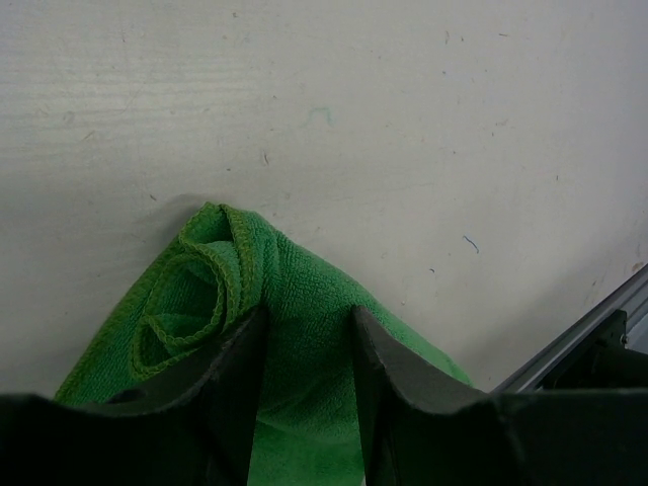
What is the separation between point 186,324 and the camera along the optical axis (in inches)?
5.32

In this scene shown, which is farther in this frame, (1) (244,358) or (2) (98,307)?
(2) (98,307)

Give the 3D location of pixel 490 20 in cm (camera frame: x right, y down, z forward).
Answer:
(10.5, -14.7, 25.5)

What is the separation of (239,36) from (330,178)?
0.073 m

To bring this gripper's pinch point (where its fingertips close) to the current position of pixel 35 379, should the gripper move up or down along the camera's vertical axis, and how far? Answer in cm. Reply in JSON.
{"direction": "down", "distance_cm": 2.0}

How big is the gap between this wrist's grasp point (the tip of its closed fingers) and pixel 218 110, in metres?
0.086

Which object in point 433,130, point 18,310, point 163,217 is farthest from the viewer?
point 433,130

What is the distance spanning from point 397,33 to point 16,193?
0.185 m

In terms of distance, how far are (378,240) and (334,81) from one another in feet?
0.281

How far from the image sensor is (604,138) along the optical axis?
39.9 cm

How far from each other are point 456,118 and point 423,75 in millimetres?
39

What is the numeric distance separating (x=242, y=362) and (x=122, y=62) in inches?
4.30

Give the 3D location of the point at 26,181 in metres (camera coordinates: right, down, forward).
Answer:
(-0.095, -0.020, 0.122)

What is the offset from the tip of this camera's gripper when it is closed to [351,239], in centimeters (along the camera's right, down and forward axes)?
(1.9, -2.8, 6.0)

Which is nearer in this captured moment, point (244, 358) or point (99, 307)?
point (244, 358)

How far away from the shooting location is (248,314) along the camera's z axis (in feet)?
0.430

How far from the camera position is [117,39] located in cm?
13.1

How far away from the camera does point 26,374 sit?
0.129m

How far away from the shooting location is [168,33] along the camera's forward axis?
0.461 ft

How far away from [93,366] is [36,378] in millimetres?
18

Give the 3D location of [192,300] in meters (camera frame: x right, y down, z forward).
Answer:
(-0.049, 0.019, 0.140)

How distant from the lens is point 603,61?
0.371 m

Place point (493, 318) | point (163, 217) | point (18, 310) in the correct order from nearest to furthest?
point (18, 310) < point (163, 217) < point (493, 318)

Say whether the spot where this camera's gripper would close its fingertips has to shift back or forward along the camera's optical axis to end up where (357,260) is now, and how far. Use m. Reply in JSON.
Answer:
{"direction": "forward", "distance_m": 0.064}

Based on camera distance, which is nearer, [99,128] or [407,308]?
[99,128]

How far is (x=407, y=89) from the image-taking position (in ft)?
0.714

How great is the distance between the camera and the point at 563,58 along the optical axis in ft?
1.058
